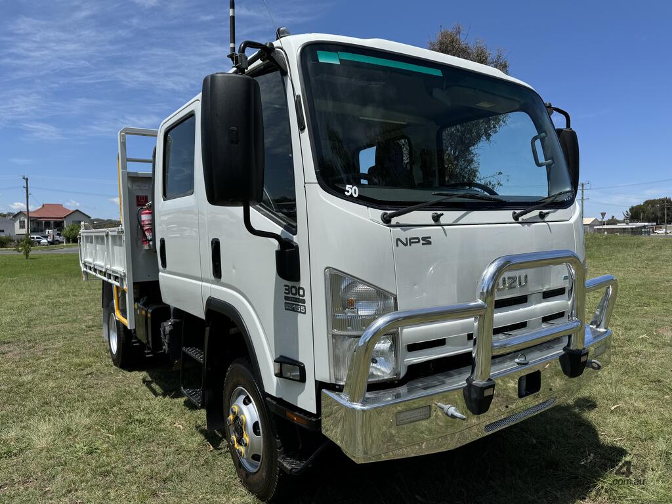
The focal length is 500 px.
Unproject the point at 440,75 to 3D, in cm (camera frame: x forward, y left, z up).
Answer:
(280, -58, 99)

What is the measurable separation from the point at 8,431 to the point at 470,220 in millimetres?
4040

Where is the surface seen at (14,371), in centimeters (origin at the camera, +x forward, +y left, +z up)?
(586, 378, -140)

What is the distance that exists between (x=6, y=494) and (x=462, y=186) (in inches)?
133

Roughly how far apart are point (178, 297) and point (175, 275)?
0.58ft

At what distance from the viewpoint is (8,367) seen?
19.8 ft

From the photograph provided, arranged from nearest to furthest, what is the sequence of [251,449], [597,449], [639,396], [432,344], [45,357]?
1. [432,344]
2. [251,449]
3. [597,449]
4. [639,396]
5. [45,357]

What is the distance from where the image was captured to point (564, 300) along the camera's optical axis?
2.84 meters

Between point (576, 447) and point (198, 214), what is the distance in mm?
3062

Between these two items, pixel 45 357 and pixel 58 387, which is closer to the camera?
pixel 58 387

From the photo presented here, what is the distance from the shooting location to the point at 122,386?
5.17 m

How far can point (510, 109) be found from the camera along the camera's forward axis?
10.2ft

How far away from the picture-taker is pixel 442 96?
2789 millimetres

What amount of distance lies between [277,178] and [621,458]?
292 cm

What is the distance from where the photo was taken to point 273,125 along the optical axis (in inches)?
100

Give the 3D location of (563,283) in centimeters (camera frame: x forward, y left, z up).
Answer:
(282, -129, -18)

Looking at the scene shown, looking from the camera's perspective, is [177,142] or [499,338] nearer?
[499,338]

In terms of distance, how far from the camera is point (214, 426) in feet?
10.9

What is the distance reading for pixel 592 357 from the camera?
2828 mm

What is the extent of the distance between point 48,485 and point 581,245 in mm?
3700

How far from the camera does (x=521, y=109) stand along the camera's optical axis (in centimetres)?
315

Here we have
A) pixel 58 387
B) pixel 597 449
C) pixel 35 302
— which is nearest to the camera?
pixel 597 449

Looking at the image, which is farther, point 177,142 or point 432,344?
point 177,142
